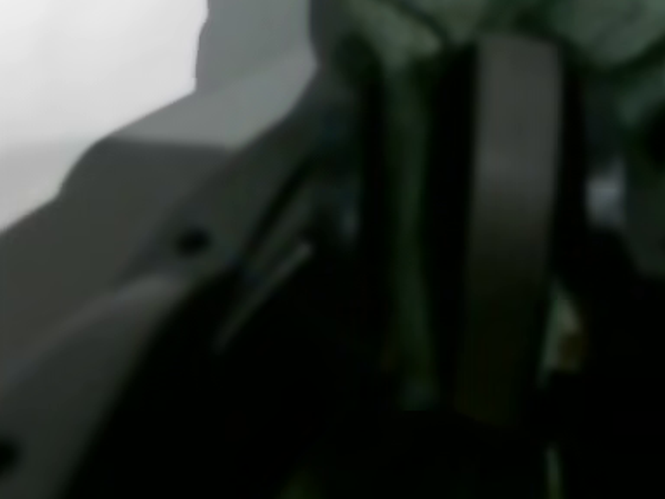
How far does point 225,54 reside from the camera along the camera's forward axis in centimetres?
12.7

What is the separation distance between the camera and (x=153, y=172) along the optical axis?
0.13 m

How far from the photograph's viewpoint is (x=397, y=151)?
0.10 meters

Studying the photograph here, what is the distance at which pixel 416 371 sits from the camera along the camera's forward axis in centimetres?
10.6

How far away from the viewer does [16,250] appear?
12.0 cm

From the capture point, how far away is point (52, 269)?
0.12 m

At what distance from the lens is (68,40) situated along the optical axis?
118mm

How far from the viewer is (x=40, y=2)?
4.57 inches

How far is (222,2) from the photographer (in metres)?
0.13
